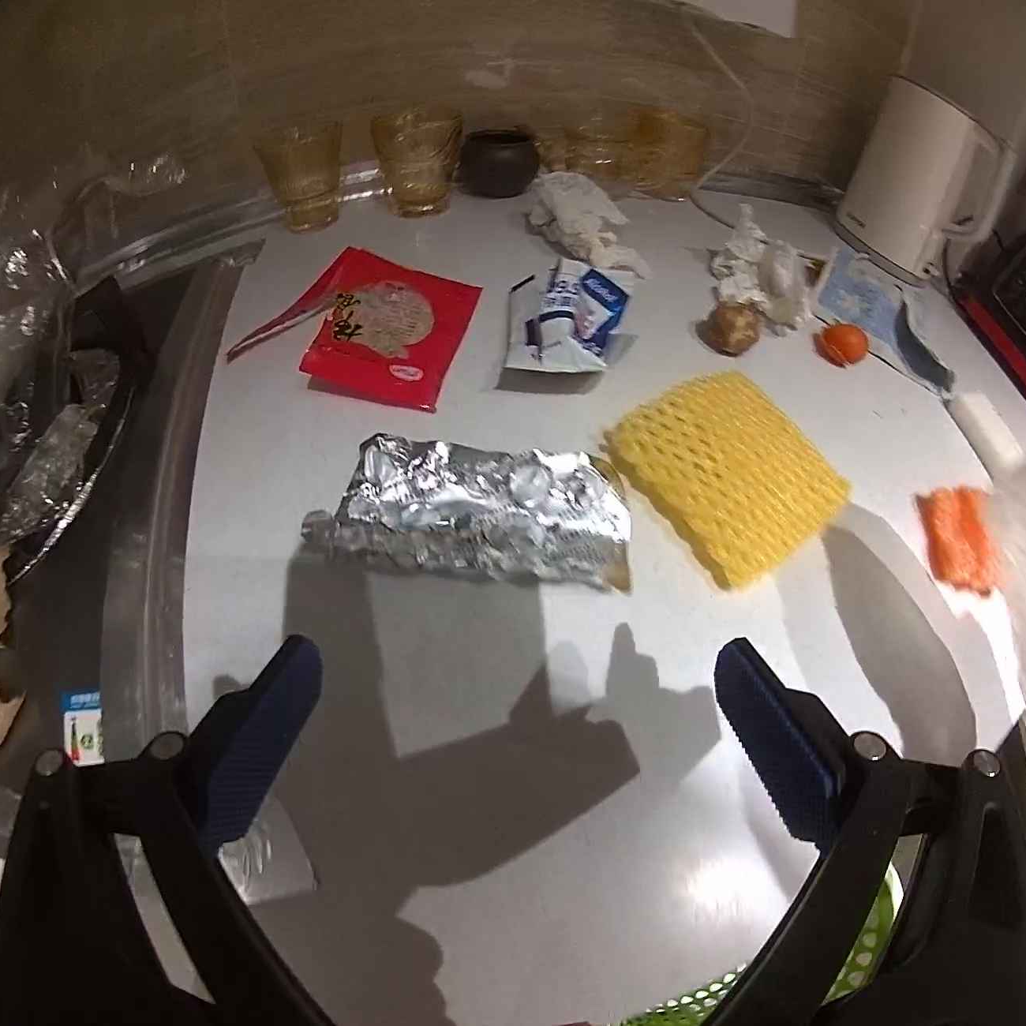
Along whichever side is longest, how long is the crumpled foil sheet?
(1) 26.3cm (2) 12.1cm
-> (2) 12.1cm
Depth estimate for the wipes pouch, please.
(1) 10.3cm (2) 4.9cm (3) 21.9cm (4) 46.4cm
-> (3) 21.9cm
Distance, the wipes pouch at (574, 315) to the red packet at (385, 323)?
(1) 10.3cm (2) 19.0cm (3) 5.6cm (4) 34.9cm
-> (1) 10.3cm
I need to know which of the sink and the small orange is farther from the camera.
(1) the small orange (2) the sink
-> (1) the small orange
